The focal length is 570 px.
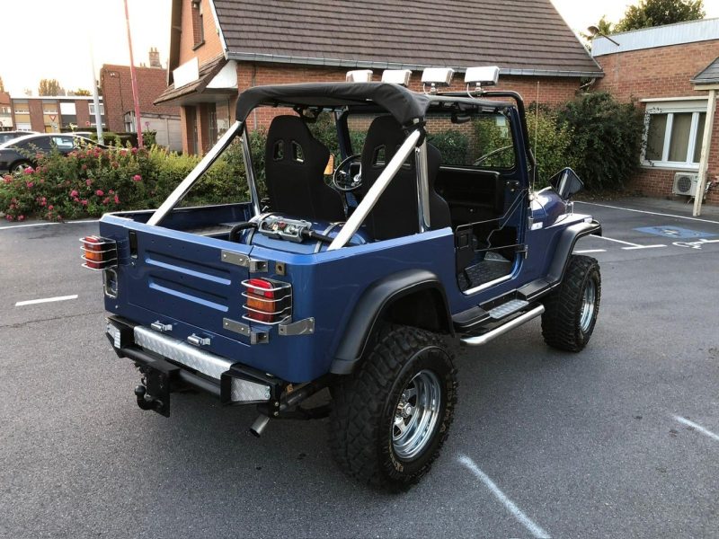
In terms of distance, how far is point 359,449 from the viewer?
8.73 ft

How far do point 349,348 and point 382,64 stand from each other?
41.3ft

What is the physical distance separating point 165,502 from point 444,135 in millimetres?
3052

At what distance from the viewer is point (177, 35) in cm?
1881

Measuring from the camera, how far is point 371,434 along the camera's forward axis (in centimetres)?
263

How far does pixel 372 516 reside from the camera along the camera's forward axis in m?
2.71

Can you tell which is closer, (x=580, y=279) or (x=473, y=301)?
(x=473, y=301)

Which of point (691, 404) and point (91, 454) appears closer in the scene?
point (91, 454)

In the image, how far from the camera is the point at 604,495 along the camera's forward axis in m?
2.87

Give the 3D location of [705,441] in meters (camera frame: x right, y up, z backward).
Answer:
(2.06, -1.02, -3.40)

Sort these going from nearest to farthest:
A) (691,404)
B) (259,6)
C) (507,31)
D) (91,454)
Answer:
(91,454) → (691,404) → (259,6) → (507,31)

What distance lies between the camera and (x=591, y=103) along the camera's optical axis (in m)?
14.6

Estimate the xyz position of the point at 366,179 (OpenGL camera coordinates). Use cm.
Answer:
(4, 52, -329)

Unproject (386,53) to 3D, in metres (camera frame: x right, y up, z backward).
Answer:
(0.66, 5.38, -14.21)

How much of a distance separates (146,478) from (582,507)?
2202 millimetres

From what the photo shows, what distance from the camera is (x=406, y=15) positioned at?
15.5 m

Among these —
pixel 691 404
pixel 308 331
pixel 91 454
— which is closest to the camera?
pixel 308 331

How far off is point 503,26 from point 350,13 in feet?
15.7

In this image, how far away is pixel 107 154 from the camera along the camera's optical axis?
451 inches

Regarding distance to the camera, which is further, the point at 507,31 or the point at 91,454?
the point at 507,31

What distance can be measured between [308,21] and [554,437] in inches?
511

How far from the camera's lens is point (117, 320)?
10.6ft

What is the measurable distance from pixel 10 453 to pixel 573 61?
16689 mm
